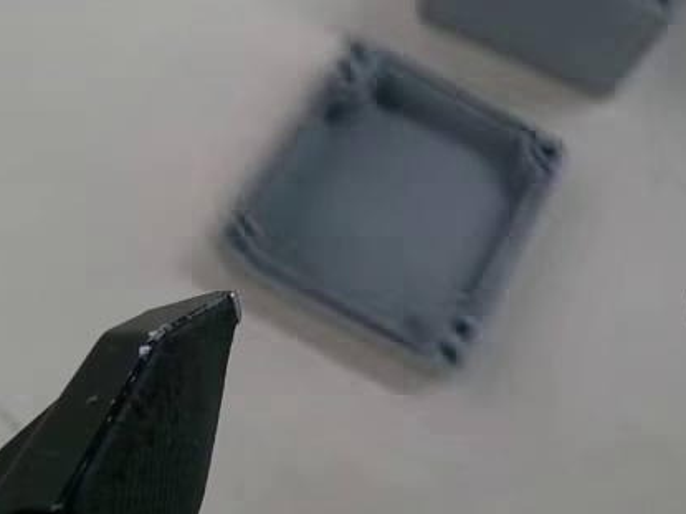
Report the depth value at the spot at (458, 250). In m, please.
0.186m
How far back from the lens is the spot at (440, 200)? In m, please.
0.191m
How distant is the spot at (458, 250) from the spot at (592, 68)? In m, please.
0.076m
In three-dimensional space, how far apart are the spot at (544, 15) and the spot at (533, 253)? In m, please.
0.073m
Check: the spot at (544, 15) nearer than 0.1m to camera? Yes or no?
no
